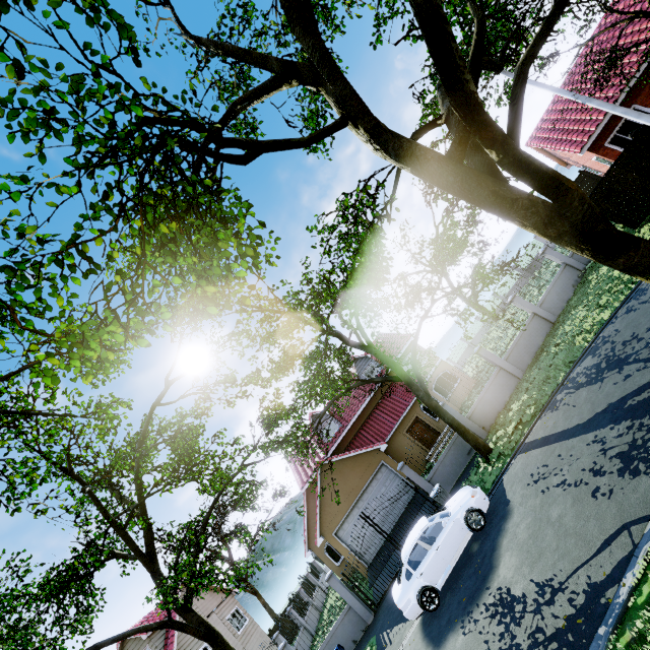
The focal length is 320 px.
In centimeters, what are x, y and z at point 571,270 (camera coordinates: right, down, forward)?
(1387, -306, 1830)

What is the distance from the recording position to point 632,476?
6254 mm

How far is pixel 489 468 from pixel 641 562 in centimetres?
822

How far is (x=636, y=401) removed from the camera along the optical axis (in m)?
7.51

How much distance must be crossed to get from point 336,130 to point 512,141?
8.56ft

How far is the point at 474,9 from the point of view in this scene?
4.00 meters

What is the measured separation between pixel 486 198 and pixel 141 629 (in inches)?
648

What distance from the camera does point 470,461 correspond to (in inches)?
613

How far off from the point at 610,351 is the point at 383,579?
567 inches

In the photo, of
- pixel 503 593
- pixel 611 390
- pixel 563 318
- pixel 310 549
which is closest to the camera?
pixel 503 593

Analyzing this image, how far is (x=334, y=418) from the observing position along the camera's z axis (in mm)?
27172

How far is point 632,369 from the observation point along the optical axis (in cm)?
845

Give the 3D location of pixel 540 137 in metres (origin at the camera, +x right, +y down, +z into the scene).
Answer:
(14.69, -12.76, 22.12)

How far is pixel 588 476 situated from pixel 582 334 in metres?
7.55

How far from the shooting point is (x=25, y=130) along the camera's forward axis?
119 inches

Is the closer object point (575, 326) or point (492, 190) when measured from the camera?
point (492, 190)

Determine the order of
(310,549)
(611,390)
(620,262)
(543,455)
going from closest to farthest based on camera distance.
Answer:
(620,262)
(611,390)
(543,455)
(310,549)

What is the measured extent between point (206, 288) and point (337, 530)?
2020cm

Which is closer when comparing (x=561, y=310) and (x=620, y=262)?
(x=620, y=262)

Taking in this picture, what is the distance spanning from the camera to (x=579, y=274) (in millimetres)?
18156

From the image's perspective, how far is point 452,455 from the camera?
16.0 m

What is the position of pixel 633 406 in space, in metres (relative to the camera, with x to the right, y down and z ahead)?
(7.11, 1.89, 7.50)

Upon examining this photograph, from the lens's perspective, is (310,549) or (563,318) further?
(310,549)
